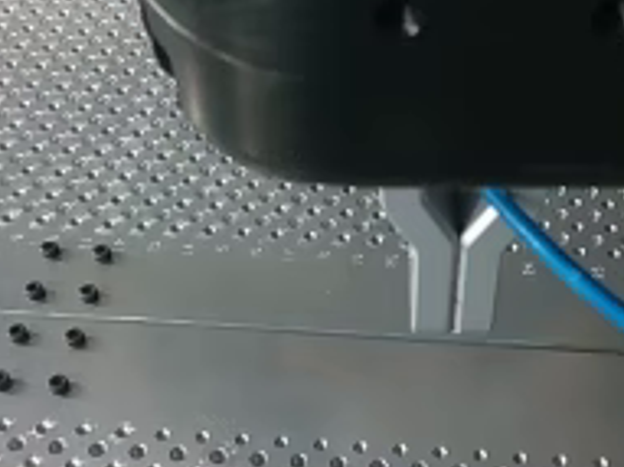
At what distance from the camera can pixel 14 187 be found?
2.047ft

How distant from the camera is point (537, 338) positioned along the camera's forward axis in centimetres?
53.5

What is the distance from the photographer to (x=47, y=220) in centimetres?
60.5

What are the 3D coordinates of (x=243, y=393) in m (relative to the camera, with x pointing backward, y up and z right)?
(-0.518, -0.083, -0.036)

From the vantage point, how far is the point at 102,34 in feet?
2.377

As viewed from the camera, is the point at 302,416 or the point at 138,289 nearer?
the point at 302,416

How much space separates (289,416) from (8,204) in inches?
9.09

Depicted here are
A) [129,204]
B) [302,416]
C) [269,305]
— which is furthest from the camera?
[129,204]

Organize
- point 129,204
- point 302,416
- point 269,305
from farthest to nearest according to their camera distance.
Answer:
point 129,204, point 269,305, point 302,416

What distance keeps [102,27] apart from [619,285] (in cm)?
40.9

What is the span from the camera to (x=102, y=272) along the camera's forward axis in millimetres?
576

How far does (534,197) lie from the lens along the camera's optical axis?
607 millimetres

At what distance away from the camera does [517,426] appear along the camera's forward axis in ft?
1.636

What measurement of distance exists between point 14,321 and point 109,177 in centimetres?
11.6

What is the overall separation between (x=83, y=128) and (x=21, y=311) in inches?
5.90

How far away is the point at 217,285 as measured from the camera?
22.32 inches

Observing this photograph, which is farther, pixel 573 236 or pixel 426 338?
pixel 573 236

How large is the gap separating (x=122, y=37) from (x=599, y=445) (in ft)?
1.440

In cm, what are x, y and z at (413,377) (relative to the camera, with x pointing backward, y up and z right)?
(-52.0, -7.6, 5.4)

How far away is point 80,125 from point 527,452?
1.177 ft

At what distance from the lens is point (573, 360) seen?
524 mm

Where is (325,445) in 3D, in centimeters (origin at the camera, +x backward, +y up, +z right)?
(-49.8, -10.7, 0.7)
